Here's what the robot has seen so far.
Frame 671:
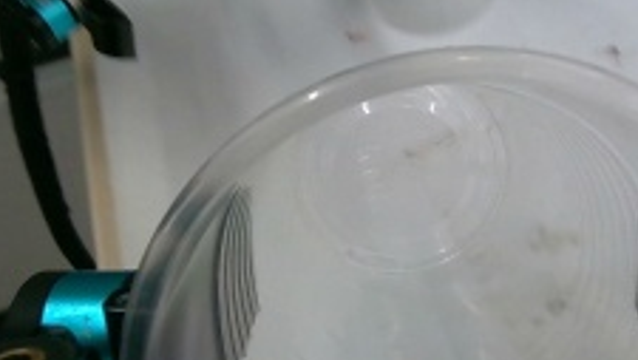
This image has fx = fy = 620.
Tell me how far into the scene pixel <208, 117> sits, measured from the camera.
about 33.4 centimetres

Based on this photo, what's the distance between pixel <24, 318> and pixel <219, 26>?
about 31.6 centimetres

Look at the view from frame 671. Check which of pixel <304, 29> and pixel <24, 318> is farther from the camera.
pixel <304, 29>

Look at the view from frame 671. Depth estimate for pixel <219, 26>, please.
about 37.8 centimetres

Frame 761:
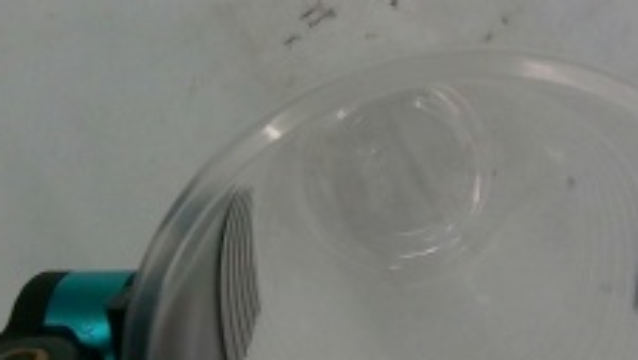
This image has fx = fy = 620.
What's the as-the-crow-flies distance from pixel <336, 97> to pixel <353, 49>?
about 1.4 centimetres

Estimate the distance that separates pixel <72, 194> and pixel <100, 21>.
about 4.7 centimetres

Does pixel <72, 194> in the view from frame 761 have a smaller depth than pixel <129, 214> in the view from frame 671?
yes

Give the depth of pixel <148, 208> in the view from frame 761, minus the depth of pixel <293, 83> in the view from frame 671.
-16.0 centimetres

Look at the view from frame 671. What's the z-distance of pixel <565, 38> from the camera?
about 31.1 centimetres

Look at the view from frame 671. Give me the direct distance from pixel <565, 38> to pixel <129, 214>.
about 23.6 centimetres

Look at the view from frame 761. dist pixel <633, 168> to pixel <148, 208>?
about 13.4 centimetres

